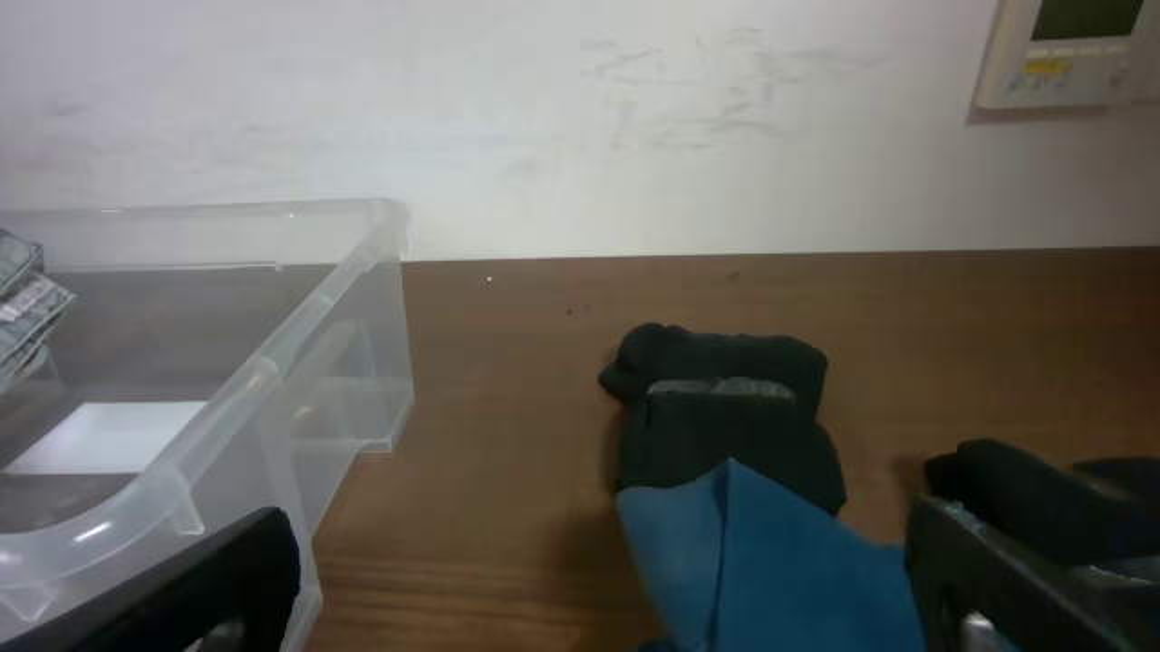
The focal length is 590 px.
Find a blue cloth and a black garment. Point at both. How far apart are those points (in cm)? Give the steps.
Blue cloth: at (767, 580), depth: about 19.9 cm
Black garment: at (666, 354), depth: about 40.3 cm
Difference in the image plane: about 6.7 cm
Depth difference = 40.3 - 19.9 = 20.4 cm
Straight-line distance = sqrt(difference in the image plane^2 + depth difference^2) = sqrt(6.7^2 + 20.4^2) = 21.5 cm
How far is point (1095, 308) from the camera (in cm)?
49.5
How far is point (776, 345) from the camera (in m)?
0.402
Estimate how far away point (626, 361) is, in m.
0.413
